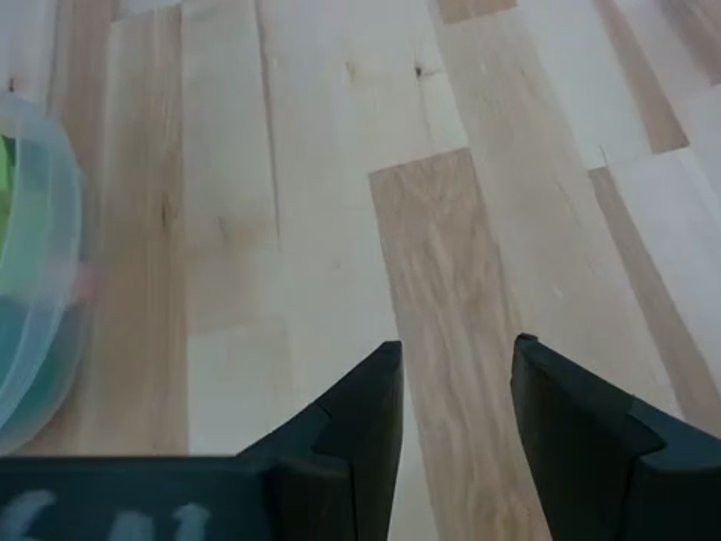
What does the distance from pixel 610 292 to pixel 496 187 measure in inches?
2.46

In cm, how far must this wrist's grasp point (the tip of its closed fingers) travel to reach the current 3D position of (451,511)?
8.1

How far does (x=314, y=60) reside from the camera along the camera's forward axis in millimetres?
251

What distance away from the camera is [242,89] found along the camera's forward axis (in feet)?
0.835

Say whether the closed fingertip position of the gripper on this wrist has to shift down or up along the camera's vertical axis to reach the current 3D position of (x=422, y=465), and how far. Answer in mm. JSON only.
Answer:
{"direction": "down", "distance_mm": 48}

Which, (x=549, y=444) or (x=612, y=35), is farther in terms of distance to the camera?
(x=612, y=35)

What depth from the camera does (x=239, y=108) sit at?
250 millimetres

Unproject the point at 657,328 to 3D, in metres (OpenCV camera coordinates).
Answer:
(0.107, 0.021, 0.165)

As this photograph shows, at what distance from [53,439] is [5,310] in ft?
0.216

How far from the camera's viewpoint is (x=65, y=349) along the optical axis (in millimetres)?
191

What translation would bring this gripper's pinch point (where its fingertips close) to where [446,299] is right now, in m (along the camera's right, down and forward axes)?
(0.013, -0.009, 0.080)

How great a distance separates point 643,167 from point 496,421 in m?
0.119

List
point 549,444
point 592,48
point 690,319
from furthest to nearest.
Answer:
point 592,48 > point 690,319 > point 549,444

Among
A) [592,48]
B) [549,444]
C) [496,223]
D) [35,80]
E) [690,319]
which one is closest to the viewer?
[549,444]

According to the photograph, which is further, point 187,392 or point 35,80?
point 35,80

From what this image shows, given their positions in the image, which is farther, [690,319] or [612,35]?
[612,35]

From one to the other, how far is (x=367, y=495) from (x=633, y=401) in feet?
0.138

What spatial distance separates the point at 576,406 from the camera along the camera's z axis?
0.069 m

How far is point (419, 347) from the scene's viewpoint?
0.602ft

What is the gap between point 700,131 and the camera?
0.616 feet

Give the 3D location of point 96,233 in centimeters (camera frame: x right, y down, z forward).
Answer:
(-12.3, -1.7, 24.1)

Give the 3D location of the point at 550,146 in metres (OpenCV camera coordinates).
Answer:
(0.081, -0.053, 0.202)

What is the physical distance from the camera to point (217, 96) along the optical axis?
0.256 meters

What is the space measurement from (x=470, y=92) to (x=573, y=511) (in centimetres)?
19.3

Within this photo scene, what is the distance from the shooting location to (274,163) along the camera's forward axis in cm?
23.2

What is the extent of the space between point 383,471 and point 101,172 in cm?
23.5

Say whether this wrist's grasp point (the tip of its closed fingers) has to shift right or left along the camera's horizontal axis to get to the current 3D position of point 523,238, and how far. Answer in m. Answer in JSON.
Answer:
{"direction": "right", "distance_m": 0.044}
